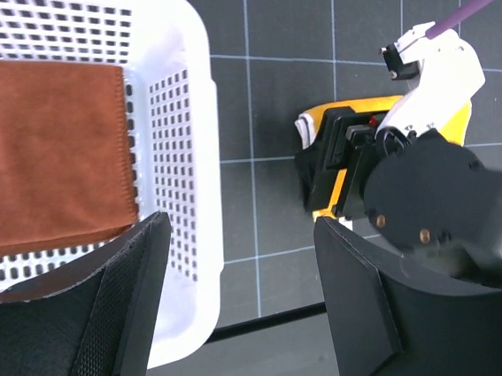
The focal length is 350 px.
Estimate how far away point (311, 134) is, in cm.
36.7
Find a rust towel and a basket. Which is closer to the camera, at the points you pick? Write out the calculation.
Rust towel: at (49, 184), depth: about 28.4 cm
Basket: at (34, 15), depth: about 22.1 cm
Depths: 22.1 < 28.4
Answer: basket
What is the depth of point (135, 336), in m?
0.104
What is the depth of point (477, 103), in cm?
49.9
